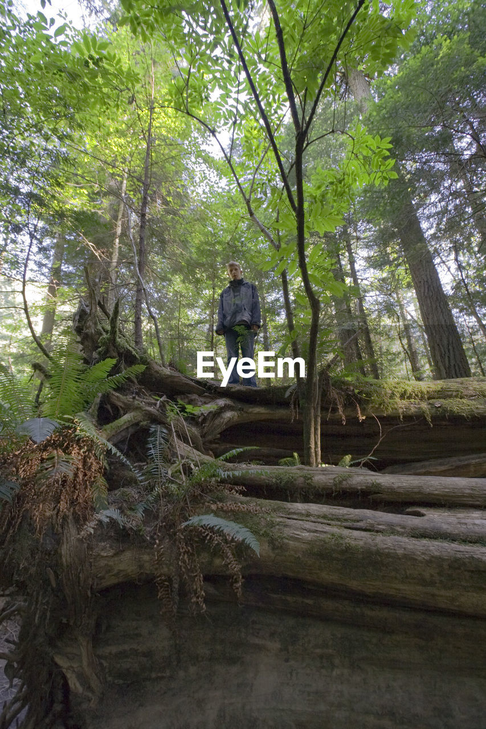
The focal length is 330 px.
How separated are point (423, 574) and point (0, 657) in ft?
8.80

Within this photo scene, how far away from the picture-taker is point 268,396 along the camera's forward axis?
180 inches

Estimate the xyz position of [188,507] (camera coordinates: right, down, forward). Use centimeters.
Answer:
(-38, 100, 230)

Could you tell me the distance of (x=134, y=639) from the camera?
7.06ft

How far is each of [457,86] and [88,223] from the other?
7.97m

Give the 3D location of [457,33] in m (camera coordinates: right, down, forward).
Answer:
(4.59, -7.07, 7.03)

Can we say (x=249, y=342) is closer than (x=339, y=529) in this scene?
No

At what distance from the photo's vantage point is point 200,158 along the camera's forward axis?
9742 mm

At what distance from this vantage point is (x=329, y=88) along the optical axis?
8.66 ft

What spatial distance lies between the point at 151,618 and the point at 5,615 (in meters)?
0.90

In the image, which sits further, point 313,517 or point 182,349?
point 182,349

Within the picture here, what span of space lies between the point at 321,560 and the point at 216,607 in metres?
0.82

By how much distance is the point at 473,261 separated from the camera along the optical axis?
11.0 metres

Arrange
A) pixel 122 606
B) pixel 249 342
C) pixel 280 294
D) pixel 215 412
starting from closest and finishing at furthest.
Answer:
pixel 122 606
pixel 215 412
pixel 249 342
pixel 280 294

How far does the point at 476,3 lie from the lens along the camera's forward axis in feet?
22.4

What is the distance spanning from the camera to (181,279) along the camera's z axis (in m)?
11.0

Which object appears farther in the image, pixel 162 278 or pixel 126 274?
pixel 126 274

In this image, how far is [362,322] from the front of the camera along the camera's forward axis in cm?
866

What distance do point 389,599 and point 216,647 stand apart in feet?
3.85

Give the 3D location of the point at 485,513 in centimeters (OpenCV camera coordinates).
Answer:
(191, 117, 259)

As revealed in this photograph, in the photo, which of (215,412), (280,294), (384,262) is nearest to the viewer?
(215,412)

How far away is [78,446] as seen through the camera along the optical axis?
2.39m

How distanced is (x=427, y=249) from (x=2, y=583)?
29.7 ft
